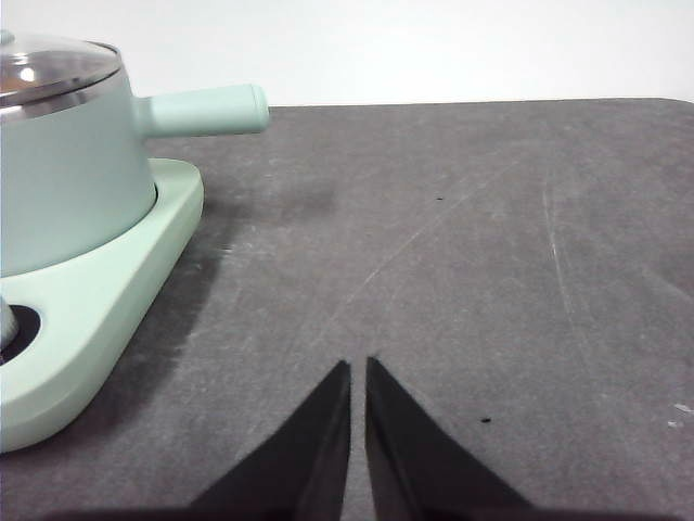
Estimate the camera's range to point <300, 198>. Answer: roughly 458 millimetres
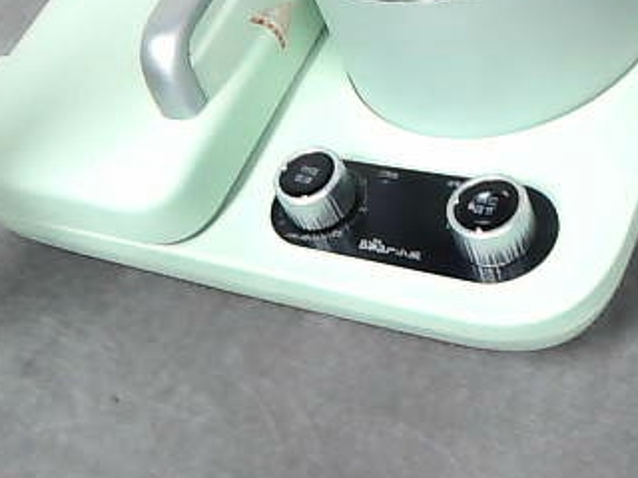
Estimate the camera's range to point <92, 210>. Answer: roughly 433 millimetres
